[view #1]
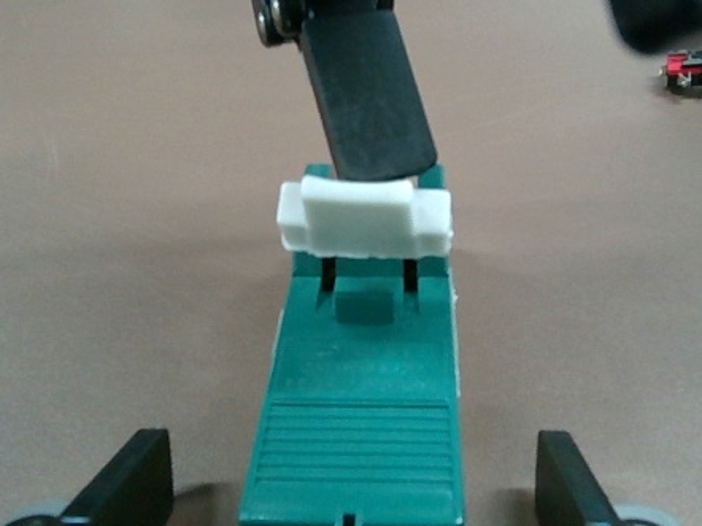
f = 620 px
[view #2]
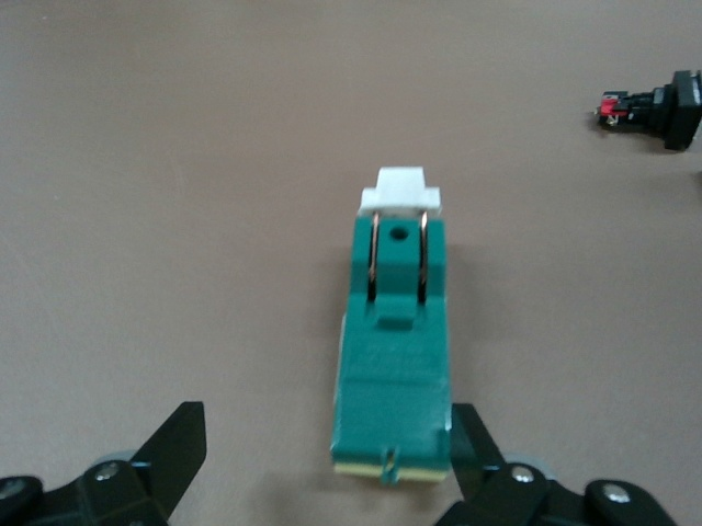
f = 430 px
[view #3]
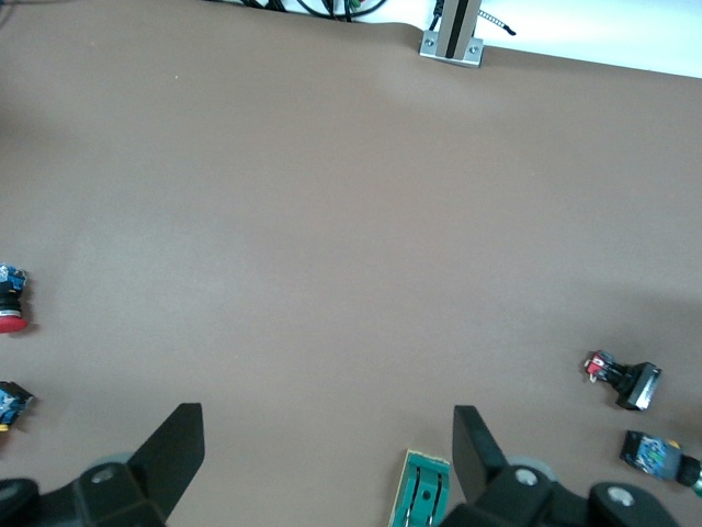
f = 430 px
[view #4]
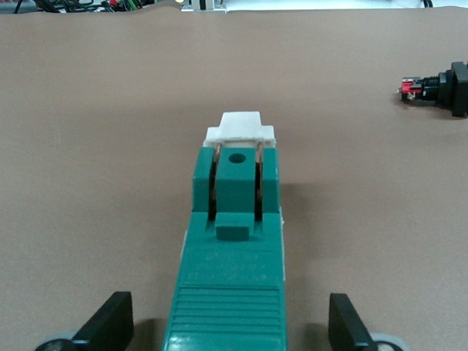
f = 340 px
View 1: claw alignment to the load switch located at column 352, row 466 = Right: 0 cm; up: 2 cm.
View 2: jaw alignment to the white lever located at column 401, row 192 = Right: 3 cm; up: 9 cm.
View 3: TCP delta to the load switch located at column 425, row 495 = Right: 8 cm; down: 18 cm; forward: 23 cm.
